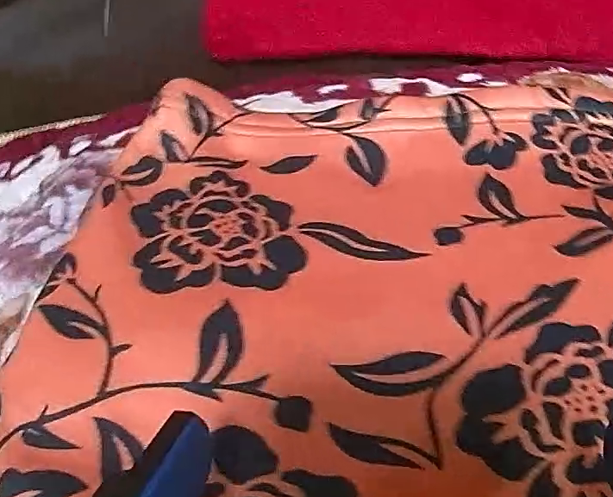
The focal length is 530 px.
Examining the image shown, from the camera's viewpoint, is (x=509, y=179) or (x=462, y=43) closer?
(x=509, y=179)

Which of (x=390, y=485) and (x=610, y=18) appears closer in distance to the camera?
(x=390, y=485)

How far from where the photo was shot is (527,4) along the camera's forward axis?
0.384 metres

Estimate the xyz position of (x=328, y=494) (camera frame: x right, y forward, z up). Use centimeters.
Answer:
(0.3, 11.6, -5.8)

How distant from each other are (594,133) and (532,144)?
3.0 cm

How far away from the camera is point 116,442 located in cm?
13.2

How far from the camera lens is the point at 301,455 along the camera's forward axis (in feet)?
0.413

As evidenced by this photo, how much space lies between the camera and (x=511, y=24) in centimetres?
38.6

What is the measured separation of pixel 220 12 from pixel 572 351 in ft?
1.278

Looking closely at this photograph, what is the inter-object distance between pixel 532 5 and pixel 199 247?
358 mm

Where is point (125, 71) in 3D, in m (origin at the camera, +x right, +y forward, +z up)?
(-0.167, 0.443, 0.158)

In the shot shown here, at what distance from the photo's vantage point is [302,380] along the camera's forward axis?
5.66 inches

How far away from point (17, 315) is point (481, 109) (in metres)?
0.247

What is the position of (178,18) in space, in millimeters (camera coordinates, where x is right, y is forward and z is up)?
(-116, 422, 197)

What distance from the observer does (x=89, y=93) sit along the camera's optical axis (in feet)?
1.498

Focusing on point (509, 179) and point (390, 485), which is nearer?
point (390, 485)

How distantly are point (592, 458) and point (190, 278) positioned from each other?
0.440 ft

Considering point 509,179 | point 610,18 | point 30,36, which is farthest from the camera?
point 30,36

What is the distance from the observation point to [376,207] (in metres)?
0.201

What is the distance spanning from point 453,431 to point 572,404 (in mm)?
32

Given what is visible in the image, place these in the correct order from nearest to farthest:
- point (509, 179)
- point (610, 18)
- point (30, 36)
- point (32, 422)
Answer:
1. point (32, 422)
2. point (509, 179)
3. point (610, 18)
4. point (30, 36)

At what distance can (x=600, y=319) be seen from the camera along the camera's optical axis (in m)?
0.136

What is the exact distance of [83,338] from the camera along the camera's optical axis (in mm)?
159
